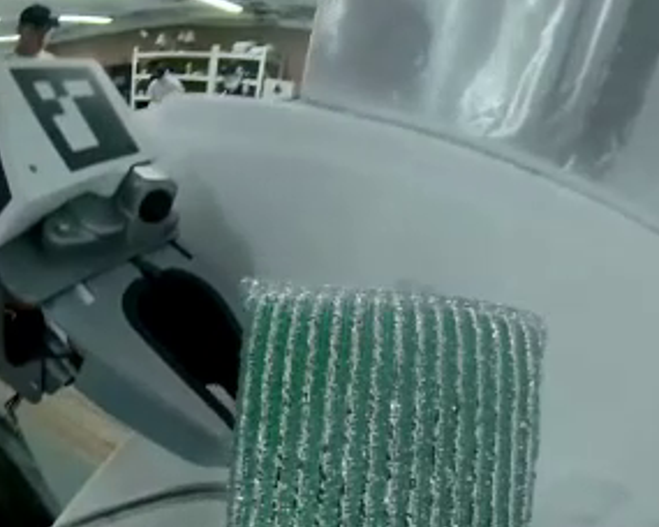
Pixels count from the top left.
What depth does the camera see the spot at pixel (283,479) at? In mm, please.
about 68 mm
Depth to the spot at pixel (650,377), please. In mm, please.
about 152 mm
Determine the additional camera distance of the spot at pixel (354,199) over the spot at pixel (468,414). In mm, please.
about 130 mm
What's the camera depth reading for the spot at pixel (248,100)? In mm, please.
about 215 mm
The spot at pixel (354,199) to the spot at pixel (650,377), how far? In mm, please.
about 206 mm
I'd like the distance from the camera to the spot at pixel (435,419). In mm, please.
about 72 mm
